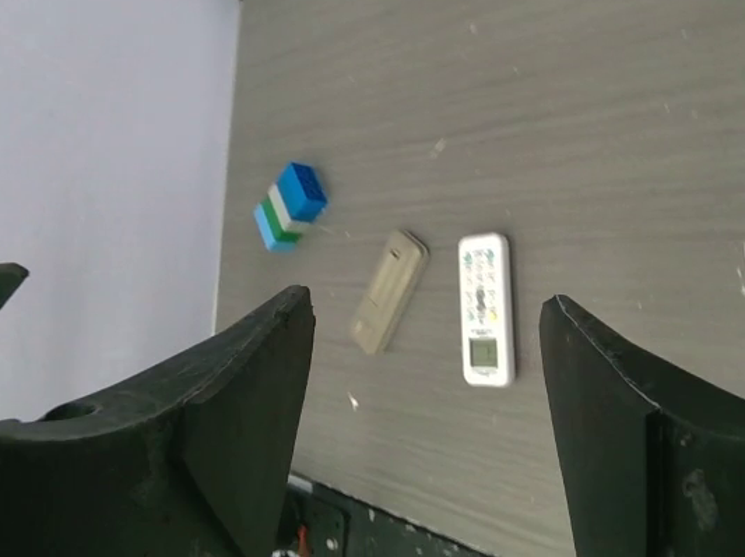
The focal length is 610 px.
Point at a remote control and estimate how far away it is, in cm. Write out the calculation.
Position in the image: (485, 300)
Opposite edges: (482, 235), (489, 386)
Size in pixels = √((489 - 482)² + (386 - 235)²) = 151 px
Real size ≈ 13.2 cm
Distance = focal length · real size / size in pixels = 610 · 13.2 / 151 = 53.3 cm
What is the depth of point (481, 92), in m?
0.589
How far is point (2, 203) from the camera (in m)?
0.762
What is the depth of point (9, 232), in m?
0.767
